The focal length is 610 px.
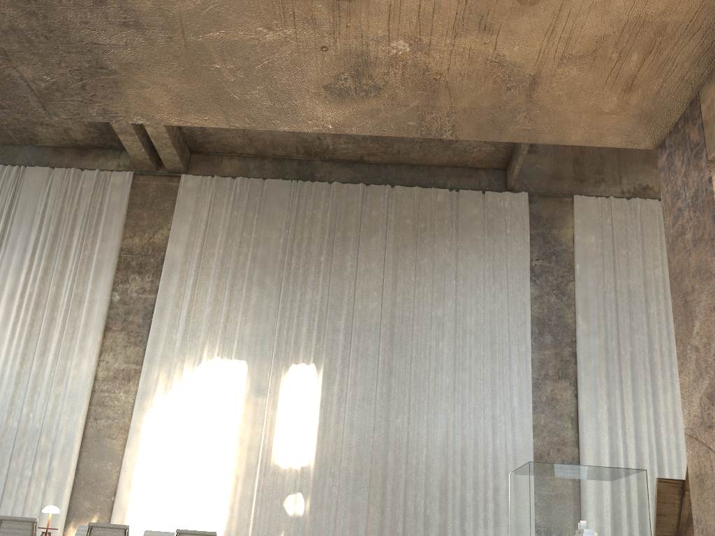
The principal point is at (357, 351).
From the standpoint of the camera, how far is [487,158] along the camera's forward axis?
13.4 metres

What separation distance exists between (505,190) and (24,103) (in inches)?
429

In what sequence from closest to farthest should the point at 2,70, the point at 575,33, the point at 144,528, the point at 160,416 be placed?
1. the point at 575,33
2. the point at 2,70
3. the point at 144,528
4. the point at 160,416

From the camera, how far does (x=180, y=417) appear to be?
39.1 feet

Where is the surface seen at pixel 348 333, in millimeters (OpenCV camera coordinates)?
(-191, -344, 12439)

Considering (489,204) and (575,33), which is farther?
(489,204)

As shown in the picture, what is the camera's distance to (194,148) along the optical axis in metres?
13.9

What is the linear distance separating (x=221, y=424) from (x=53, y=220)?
6.00 meters

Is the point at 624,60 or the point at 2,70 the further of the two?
the point at 2,70

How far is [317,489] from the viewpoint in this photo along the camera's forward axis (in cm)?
1140

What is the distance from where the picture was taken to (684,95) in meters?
3.96

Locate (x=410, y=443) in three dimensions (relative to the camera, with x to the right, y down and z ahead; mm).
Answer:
(1000, 1758, 11646)

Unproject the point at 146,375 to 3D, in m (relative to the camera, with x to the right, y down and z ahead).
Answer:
(-4.19, 0.49, 12.19)

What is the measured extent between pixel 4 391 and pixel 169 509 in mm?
4191

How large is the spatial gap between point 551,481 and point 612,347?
4622 centimetres

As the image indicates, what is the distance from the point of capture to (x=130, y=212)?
13587 millimetres

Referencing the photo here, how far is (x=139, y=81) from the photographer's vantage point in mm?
4197

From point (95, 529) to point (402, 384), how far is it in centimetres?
686

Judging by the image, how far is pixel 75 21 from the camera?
3.75 meters

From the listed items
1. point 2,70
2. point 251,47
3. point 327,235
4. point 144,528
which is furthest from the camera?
point 327,235

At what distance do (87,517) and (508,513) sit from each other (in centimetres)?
783

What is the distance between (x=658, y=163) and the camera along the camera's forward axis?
443cm

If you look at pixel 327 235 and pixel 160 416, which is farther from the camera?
pixel 327 235
